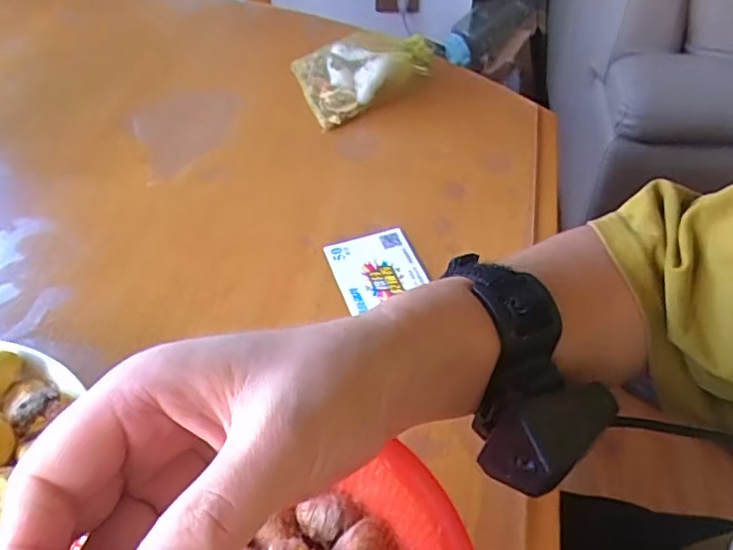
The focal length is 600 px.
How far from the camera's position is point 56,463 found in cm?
16.3

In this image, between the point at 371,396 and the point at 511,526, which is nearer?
the point at 371,396

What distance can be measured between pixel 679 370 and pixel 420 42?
32.3cm

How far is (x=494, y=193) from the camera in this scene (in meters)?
0.44

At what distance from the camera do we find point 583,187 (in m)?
1.36

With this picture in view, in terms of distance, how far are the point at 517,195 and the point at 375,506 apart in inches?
10.11

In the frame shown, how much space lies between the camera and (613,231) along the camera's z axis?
318mm

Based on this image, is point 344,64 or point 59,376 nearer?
point 59,376

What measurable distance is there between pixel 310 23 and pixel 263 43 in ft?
0.17

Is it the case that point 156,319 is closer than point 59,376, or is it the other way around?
point 59,376

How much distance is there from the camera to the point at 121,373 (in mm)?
176

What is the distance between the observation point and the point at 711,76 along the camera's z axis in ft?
2.93

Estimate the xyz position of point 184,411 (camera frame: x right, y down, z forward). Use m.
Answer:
(-0.053, 0.040, 0.175)

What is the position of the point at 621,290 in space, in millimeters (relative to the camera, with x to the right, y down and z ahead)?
(125, 8, 296)

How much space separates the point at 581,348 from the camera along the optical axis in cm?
28.3

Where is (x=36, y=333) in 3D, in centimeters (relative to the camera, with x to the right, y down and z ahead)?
(-19.6, 3.5, 35.8)

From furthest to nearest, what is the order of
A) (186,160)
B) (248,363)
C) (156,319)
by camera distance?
(186,160)
(156,319)
(248,363)

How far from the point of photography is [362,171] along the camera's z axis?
17.74 inches

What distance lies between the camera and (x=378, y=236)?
40.4cm

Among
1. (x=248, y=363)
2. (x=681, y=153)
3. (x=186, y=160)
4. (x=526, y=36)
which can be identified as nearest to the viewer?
(x=248, y=363)

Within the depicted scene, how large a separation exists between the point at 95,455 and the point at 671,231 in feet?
0.92

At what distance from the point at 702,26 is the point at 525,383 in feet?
3.16

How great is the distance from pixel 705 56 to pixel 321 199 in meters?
0.75
